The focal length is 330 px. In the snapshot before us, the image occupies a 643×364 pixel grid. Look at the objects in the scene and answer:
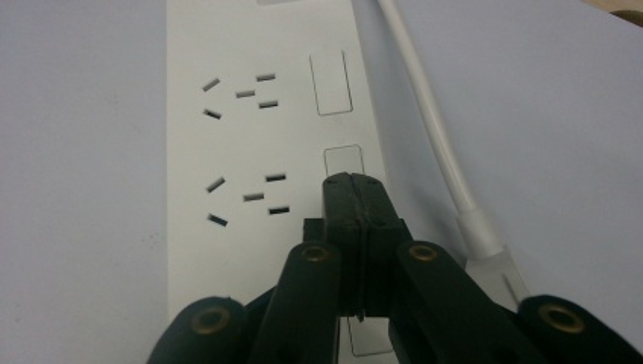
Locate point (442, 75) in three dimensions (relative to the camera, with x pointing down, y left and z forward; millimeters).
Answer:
(-51, -59, 159)

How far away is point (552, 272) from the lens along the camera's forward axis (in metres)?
0.13

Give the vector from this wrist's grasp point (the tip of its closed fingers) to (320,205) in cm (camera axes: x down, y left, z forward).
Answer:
(0.2, 0.9, 0.8)

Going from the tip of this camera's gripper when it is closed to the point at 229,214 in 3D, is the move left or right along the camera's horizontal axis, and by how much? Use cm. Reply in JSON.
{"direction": "left", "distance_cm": 4.3}

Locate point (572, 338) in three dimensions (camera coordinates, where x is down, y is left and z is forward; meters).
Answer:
(0.025, -0.040, 0.052)

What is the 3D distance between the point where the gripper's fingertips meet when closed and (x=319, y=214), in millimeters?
13

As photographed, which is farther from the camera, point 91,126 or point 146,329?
point 91,126

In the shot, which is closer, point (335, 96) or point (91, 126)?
point (335, 96)

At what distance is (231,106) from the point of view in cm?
13.5

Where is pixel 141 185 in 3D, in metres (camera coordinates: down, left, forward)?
(0.002, 0.084, 0.155)

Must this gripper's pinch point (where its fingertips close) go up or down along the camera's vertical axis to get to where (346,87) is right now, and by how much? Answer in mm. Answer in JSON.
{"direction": "up", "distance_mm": 45}

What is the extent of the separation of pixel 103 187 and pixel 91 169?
12 mm

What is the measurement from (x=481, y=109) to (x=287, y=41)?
94 millimetres

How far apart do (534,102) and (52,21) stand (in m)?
0.26

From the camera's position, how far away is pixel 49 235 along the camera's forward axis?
0.496 feet

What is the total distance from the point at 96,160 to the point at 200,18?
85 mm

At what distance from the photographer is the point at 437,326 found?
0.175 ft

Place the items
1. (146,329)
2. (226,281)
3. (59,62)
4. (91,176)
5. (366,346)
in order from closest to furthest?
(366,346), (226,281), (146,329), (91,176), (59,62)

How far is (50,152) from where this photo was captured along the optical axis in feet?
0.54

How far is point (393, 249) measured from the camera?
2.94 inches

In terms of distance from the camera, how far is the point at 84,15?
187 millimetres

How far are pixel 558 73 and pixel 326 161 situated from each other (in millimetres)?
123

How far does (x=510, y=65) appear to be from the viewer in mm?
158

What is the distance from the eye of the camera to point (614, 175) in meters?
0.14

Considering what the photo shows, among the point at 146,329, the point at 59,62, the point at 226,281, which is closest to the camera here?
the point at 226,281

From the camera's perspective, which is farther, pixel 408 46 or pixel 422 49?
pixel 422 49

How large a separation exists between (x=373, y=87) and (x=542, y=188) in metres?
0.09
